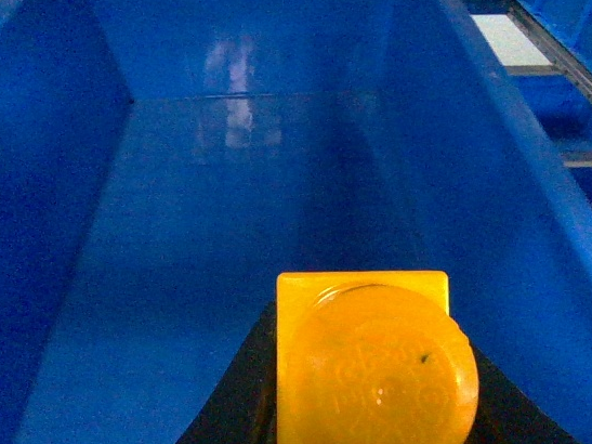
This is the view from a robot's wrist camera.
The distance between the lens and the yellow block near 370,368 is 0.064 m.
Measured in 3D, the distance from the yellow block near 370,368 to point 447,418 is 0.012 m.
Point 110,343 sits 0.331 m from the camera.
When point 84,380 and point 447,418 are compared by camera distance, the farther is point 84,380.
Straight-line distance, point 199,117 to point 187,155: 0.061 m.
